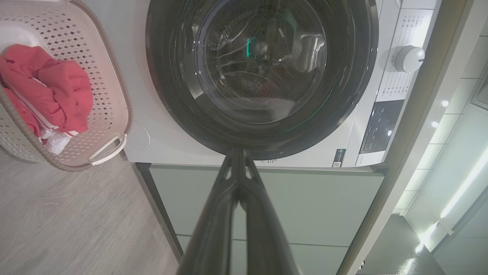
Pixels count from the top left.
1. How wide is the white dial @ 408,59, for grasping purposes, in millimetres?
61 millimetres.
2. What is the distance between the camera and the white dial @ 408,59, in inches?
15.5 inches.
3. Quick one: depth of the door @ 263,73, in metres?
0.480 metres.
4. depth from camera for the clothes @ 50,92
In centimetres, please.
32.5 centimetres.
